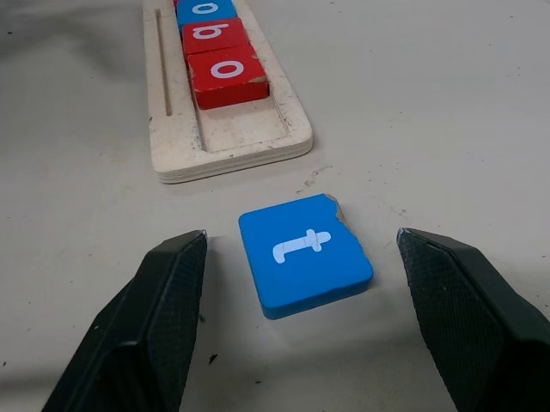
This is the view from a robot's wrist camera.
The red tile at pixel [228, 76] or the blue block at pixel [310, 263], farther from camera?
The red tile
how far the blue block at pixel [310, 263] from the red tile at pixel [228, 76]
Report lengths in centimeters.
8.8 centimeters
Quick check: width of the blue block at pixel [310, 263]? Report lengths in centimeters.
3.0 centimeters
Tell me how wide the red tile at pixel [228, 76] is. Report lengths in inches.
1.2 inches
